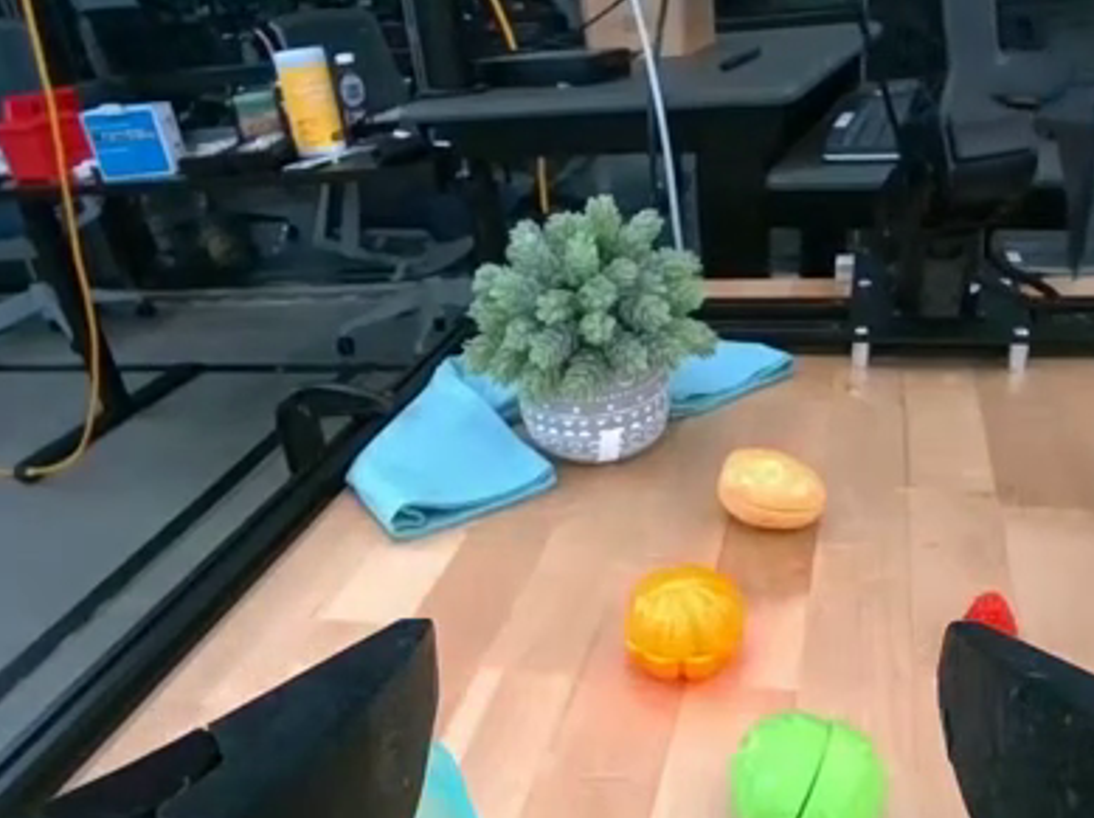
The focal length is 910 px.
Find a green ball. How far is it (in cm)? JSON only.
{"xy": [811, 785], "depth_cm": 28.8}
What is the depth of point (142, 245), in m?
3.708
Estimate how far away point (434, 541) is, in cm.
50.1
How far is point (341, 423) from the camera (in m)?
0.607
